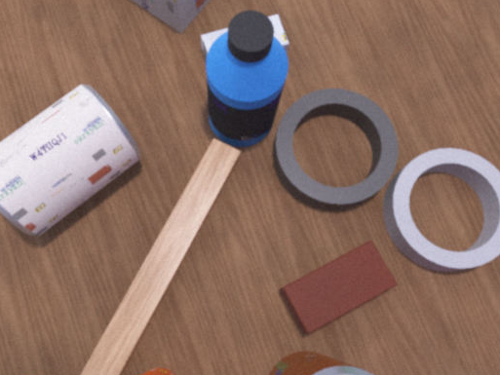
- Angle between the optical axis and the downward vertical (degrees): 17
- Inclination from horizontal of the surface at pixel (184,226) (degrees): 0
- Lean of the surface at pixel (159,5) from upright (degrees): 0
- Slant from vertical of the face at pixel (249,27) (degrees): 90
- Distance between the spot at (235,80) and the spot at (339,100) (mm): 122
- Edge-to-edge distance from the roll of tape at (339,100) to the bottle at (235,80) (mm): 6
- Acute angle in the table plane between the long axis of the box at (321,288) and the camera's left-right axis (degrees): 29
